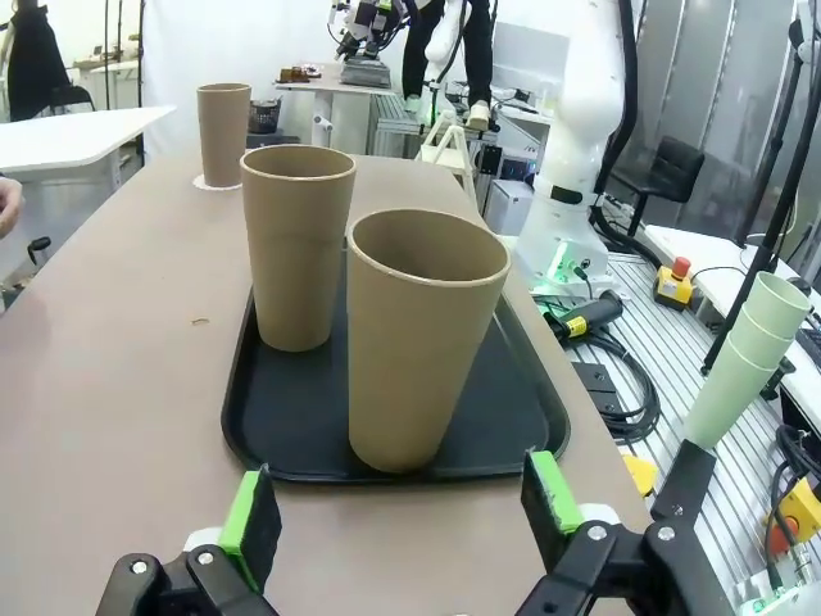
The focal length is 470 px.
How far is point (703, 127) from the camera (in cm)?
239.7
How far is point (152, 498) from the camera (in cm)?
24.8
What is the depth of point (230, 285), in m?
0.465
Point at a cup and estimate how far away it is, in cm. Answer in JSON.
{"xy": [298, 186], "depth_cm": 28.8}
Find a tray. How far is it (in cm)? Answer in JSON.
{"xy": [286, 398], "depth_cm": 33.5}
